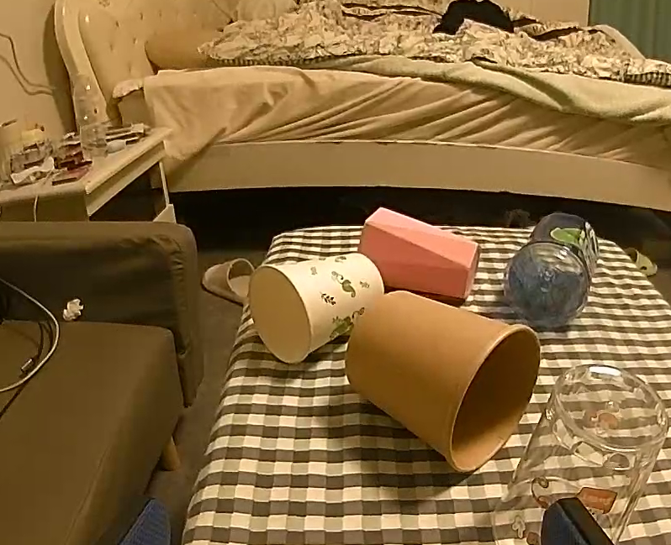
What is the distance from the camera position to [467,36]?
162.4cm

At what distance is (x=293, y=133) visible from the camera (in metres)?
1.469

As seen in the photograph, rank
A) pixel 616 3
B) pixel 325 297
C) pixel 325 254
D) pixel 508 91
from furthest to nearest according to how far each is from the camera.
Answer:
pixel 616 3 → pixel 508 91 → pixel 325 254 → pixel 325 297

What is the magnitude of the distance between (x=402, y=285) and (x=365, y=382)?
6.35 inches

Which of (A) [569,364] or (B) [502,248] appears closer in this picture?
(A) [569,364]

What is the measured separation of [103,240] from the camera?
790mm

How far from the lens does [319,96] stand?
55.86 inches

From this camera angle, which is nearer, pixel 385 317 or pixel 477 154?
pixel 385 317

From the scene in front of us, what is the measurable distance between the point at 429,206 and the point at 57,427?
142.1 cm

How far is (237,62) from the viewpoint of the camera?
1.514m

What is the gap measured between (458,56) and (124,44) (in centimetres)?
106.7

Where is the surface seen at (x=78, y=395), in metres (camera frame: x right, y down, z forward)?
(-0.368, 0.161, 0.658)

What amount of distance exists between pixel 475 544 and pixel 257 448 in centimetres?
14.2

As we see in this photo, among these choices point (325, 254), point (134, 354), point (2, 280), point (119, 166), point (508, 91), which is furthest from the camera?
point (508, 91)

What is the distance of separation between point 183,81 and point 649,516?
155.9 centimetres

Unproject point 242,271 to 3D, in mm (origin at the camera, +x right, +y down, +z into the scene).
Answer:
(-274, -6, 1520)

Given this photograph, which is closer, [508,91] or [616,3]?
[508,91]

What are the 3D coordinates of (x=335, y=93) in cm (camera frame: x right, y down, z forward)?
(-0.4, -51.2, 141.3)

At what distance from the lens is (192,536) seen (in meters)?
0.244

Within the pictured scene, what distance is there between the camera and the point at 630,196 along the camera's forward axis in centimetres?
141.9

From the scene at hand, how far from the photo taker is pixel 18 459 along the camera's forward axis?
0.549 m

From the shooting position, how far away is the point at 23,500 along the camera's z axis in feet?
1.625

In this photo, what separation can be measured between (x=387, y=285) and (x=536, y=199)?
136.5 centimetres
